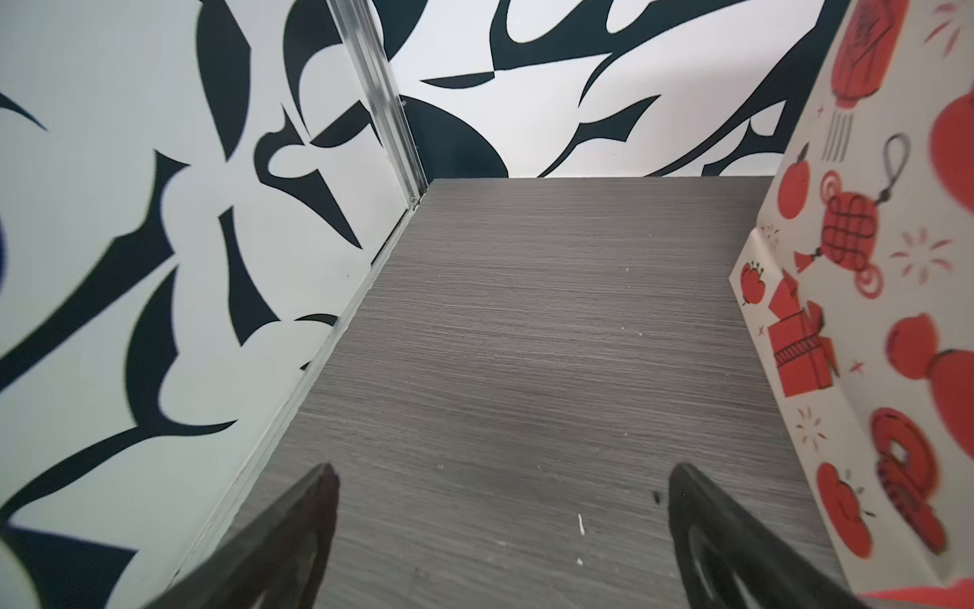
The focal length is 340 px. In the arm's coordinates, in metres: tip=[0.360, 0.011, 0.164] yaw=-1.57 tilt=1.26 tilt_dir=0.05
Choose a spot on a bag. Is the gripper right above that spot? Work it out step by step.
Bag: at (868, 315)
Where the gripper would land: (535, 575)
Gap right in the picture ≈ 0.171 m
Gap up in the picture ≈ 0.071 m
Picture right, in the arm's axes = (cos(yaw), sin(yaw)) = (cos(-1.57), sin(-1.57)) = (0.001, -1.000)
Picture up, in the arm's axes = (-sin(yaw), cos(yaw)) = (1.000, 0.001)
Move = gap right * picture right + gap up * picture up = 0.171 * (0.001, -1.000) + 0.071 * (1.000, 0.001) = (0.071, -0.171) m
Goal = tip + move = (0.360, 0.011) + (0.071, -0.171) = (0.431, -0.160) m
Distance to move = sqrt(0.071^2 + (-0.171)^2) = 0.185 m
Lined up (within 0.02 m)? 0.185 >= 0.02, so no
